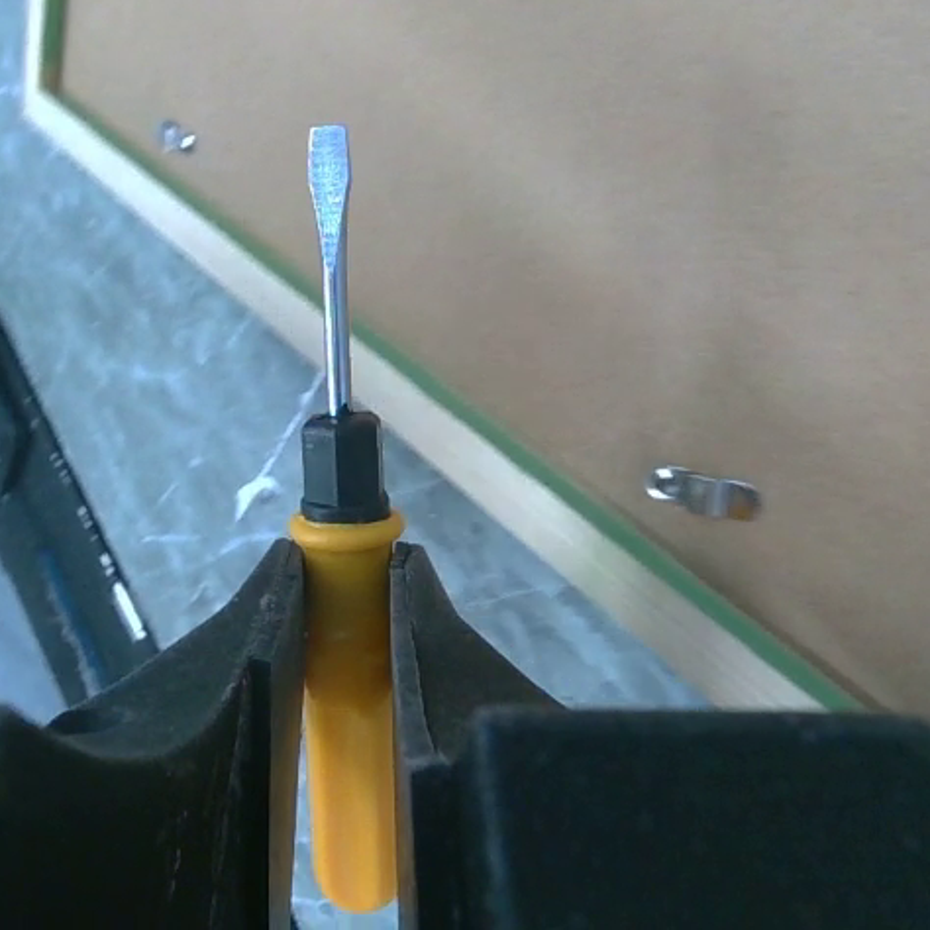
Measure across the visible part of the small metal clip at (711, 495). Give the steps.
Actual size: about 2.3 cm
Opposite edges: (647, 481), (760, 507)
Size in the image = sqrt((760 - 647)^2 + (507 - 481)^2) = 116 px
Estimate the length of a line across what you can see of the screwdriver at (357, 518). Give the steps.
Actual size: about 1.7 cm
Opposite edges: (293, 518), (401, 518)
Size in the image = 401 - 293 = 108 px
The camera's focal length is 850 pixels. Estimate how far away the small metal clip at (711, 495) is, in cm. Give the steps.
Distance = focal length * actual size / size in the image = 850 * 2.3 / 116 = 16.9 cm
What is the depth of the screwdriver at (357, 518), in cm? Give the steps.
Distance = focal length * actual size / size in the image = 850 * 1.7 / 108 = 13.4 cm
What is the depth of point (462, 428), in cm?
20.1
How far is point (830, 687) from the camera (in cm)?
15.4
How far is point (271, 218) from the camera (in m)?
0.25
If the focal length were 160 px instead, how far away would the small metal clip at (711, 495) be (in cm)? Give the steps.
Distance = focal length * actual size / size in the image = 160 * 2.3 / 116 = 3.2 cm
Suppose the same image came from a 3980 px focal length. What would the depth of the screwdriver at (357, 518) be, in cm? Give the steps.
Distance = focal length * actual size / size in the image = 3980 * 1.7 / 108 = 62.6 cm
